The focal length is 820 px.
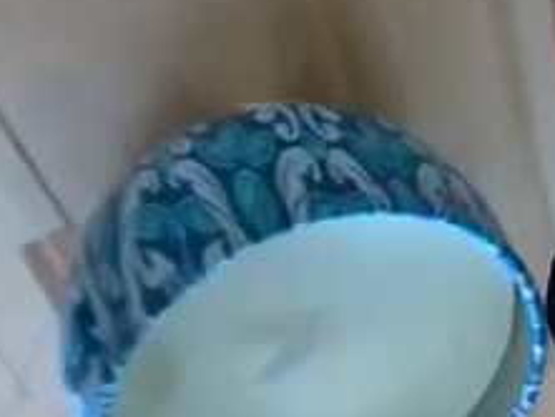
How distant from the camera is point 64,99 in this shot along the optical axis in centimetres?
10.8

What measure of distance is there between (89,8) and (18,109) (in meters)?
0.02

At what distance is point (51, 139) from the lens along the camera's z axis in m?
0.11

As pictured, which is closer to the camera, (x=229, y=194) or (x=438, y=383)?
(x=229, y=194)

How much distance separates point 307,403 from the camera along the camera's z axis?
0.11 meters

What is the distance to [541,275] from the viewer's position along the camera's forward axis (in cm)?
14.9

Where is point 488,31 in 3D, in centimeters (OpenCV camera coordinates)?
(3.1, -2.6, 12.2)

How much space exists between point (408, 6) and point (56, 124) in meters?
0.05

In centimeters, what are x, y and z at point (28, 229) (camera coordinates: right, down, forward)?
(-3.6, 0.3, 11.6)

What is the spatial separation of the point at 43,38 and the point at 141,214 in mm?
30

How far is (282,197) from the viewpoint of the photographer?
0.09 meters

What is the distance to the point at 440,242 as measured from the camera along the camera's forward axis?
0.316ft

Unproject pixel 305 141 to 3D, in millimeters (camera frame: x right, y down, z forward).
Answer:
(3, -8, 95)

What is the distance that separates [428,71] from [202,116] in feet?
0.11

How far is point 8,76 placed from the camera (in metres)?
0.10

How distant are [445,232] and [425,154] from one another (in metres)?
0.01

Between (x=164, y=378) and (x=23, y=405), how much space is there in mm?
43

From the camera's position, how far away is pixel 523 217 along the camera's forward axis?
0.14 meters

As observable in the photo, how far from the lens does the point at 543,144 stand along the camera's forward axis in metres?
0.14
